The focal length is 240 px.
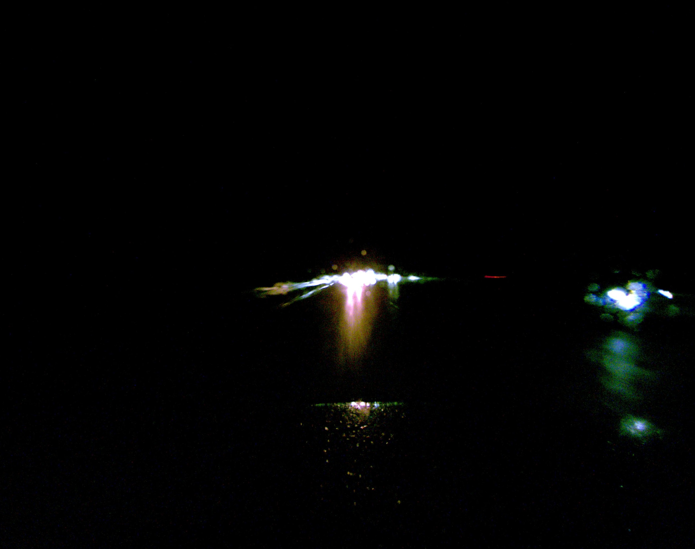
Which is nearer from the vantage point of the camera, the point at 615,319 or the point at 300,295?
the point at 615,319

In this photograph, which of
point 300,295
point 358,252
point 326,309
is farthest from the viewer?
point 300,295

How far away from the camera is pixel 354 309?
11.8 m

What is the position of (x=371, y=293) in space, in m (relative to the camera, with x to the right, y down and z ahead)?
(1.88, 1.40, 20.60)

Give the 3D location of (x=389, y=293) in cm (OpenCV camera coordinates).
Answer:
(336, 136, 2014)

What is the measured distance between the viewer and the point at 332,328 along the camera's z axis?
7732 mm

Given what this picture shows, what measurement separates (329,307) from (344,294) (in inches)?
325

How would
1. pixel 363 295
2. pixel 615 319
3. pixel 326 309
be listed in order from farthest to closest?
pixel 363 295
pixel 326 309
pixel 615 319

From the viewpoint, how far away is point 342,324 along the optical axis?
8.46m

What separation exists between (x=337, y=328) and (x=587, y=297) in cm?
872

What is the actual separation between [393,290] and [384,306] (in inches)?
454

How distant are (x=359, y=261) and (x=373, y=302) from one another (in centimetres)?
1139

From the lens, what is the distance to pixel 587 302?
8274 mm

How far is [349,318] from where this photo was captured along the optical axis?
30.9 feet

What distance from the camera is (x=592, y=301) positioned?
8.22 meters

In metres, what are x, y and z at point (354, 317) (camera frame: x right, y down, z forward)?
(0.21, 1.60, 9.72)

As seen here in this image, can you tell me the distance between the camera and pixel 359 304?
45.3 ft

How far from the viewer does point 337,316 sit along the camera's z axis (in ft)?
32.7

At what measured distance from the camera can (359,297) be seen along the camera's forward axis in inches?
719

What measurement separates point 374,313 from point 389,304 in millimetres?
3336

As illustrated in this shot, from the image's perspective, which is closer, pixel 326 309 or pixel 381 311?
pixel 381 311

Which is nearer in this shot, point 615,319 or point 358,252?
point 358,252

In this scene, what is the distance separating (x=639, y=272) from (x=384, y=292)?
41281 mm
